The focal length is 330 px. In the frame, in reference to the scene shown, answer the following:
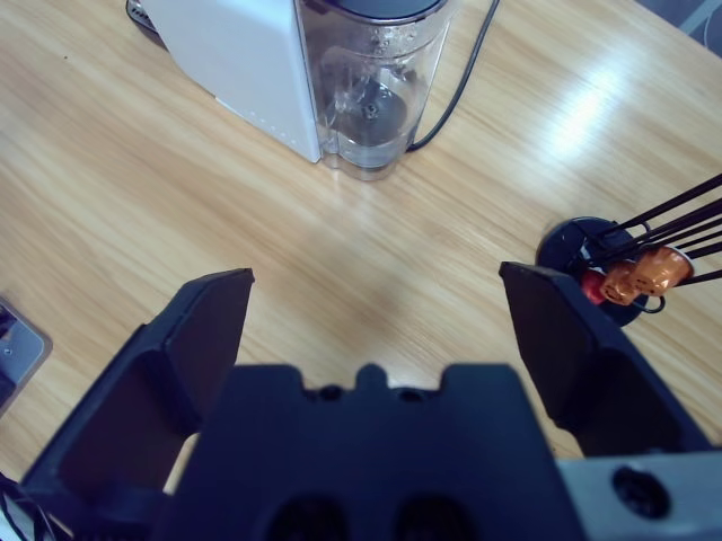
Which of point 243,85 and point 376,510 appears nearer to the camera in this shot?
point 376,510

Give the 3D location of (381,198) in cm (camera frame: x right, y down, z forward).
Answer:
(1.2, -8.6, 32.9)

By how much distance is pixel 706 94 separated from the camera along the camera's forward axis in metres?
0.373

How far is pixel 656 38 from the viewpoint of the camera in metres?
0.383

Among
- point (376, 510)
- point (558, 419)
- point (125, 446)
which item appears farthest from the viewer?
point (558, 419)

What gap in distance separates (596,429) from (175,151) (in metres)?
0.386

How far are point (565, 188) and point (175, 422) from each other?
0.381m

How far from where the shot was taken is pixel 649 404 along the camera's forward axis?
0.211ft

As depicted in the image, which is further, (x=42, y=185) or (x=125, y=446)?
(x=42, y=185)

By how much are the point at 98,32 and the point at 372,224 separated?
0.369 m

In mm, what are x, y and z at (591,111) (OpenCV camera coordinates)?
(240, -190, 359)

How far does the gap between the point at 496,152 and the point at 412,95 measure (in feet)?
0.483

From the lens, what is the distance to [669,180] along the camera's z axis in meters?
0.348

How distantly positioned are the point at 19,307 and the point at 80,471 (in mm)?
357

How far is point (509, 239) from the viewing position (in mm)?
328

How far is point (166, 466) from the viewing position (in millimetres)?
77

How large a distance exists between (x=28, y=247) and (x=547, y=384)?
42.5cm

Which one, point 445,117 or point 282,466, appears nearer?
point 282,466

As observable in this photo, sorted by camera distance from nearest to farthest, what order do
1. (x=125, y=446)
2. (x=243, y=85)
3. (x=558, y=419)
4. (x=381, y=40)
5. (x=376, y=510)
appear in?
1. (x=376, y=510)
2. (x=125, y=446)
3. (x=558, y=419)
4. (x=381, y=40)
5. (x=243, y=85)

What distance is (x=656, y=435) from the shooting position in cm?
6.2

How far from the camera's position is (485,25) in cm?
36.7

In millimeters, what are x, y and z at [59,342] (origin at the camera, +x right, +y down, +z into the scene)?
(-272, 49, 288)

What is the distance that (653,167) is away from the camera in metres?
0.350
